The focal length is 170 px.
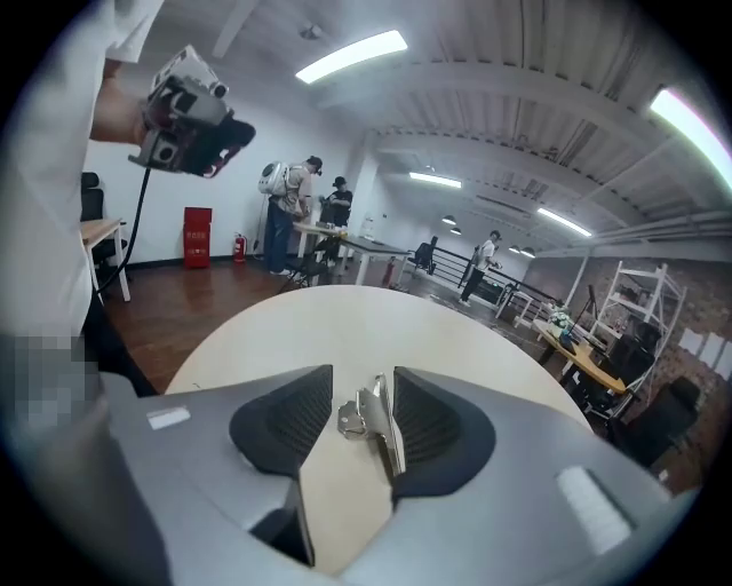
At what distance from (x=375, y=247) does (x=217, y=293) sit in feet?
4.956

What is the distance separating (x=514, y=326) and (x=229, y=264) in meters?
4.585

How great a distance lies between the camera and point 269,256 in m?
1.870

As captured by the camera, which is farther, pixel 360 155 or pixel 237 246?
pixel 360 155

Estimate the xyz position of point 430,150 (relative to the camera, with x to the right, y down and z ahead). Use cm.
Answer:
(96.6, -208.0, 209.4)

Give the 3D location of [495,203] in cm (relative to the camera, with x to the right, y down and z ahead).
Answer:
(273.6, -180.5, 291.2)

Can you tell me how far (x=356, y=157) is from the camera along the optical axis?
8.463ft

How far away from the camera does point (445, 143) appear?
1941 mm

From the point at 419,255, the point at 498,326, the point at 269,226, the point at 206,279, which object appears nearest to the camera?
the point at 206,279

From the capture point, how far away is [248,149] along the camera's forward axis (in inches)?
56.95

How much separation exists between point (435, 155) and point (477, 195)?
1610 mm

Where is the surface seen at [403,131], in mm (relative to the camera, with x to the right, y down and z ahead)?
(592, -2542, 2169)

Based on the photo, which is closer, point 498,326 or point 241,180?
point 241,180

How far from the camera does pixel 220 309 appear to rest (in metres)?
1.065

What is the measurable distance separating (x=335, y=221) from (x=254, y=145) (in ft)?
4.781

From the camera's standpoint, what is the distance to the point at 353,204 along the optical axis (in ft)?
9.252

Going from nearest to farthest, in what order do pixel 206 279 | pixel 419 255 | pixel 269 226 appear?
pixel 206 279 < pixel 269 226 < pixel 419 255

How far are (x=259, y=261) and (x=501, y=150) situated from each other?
3606mm

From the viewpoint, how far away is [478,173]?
98.88 inches

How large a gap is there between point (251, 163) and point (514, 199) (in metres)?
4.426

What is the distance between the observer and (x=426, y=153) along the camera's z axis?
7.187ft

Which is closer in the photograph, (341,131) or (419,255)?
(341,131)

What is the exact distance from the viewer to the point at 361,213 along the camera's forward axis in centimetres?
306.2
